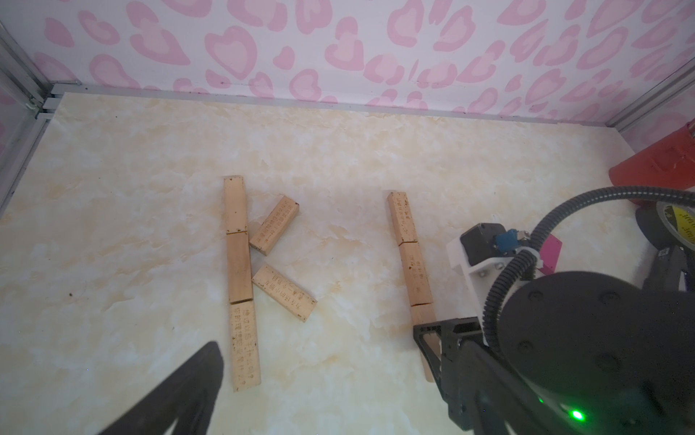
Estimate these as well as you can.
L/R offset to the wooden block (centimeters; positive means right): -13.1
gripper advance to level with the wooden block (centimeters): 21.8
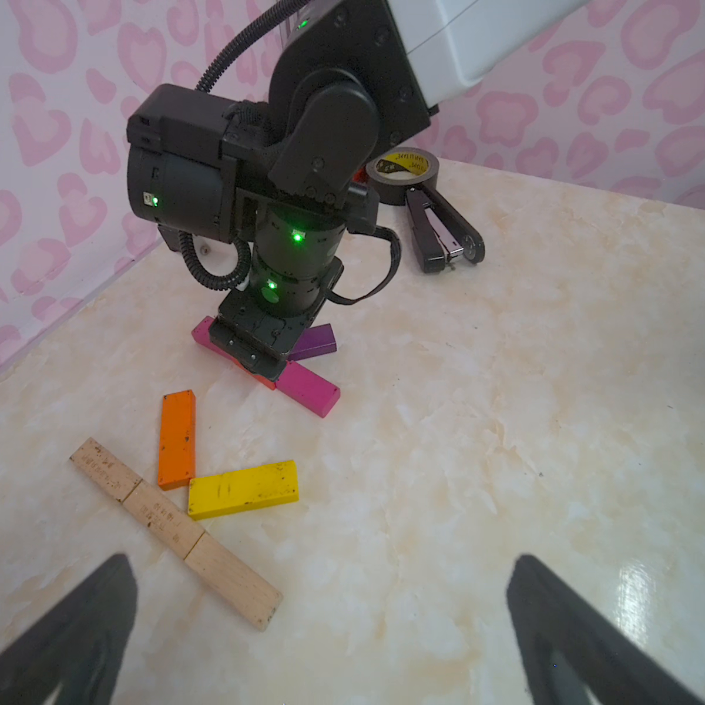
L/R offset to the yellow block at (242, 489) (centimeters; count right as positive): -6.5
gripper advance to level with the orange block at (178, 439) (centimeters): 22.7
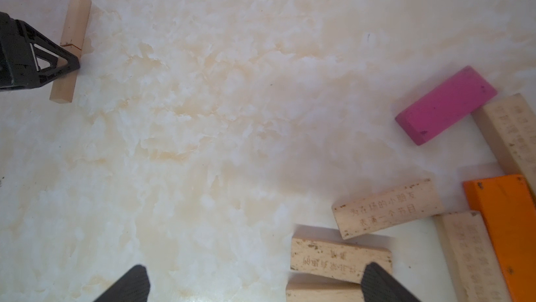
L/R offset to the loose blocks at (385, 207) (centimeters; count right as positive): 10.4
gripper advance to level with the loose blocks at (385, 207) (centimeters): 7.4
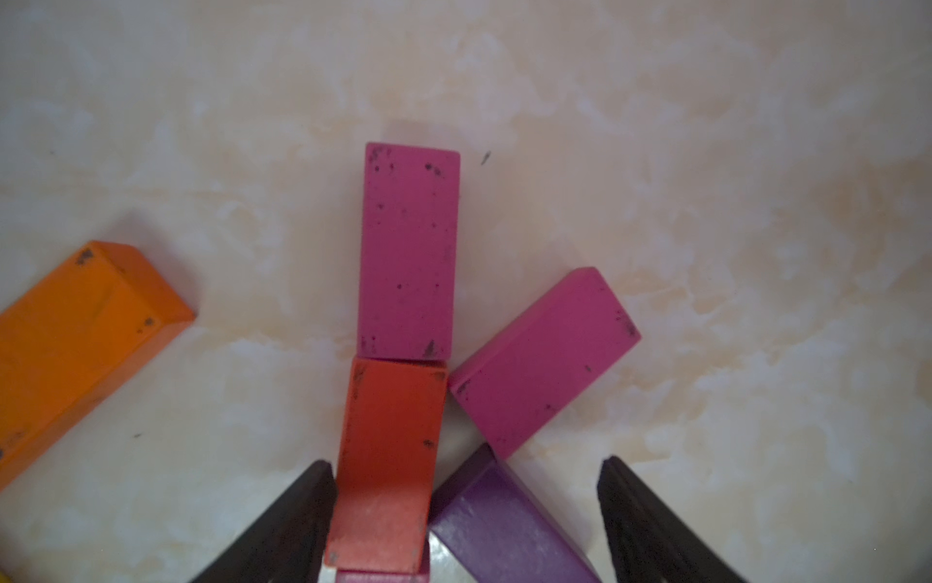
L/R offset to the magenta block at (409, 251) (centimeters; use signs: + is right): -1.7
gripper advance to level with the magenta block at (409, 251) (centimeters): 3.2
